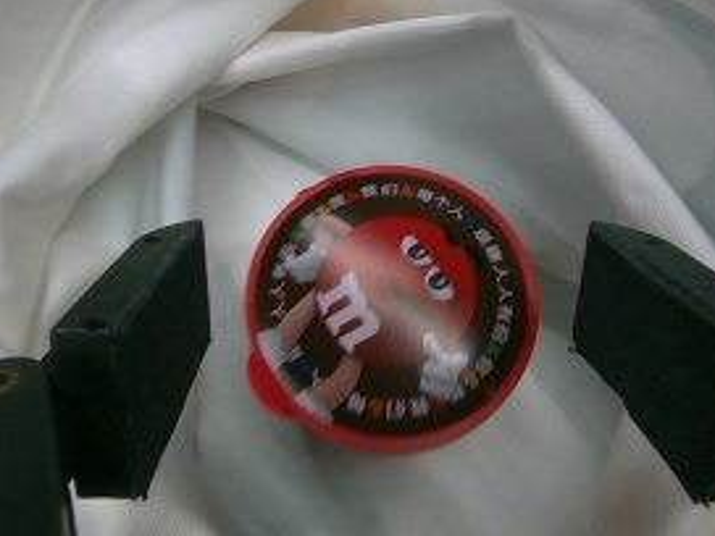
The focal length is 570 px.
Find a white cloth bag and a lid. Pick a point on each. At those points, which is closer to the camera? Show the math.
White cloth bag: at (148, 82), depth ≈ 16.5 cm
Lid: at (392, 298), depth ≈ 12.0 cm
Depths: 12.0 < 16.5
Answer: lid
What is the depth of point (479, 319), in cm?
11.9
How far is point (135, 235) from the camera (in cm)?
17.8
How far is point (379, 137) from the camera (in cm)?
19.2
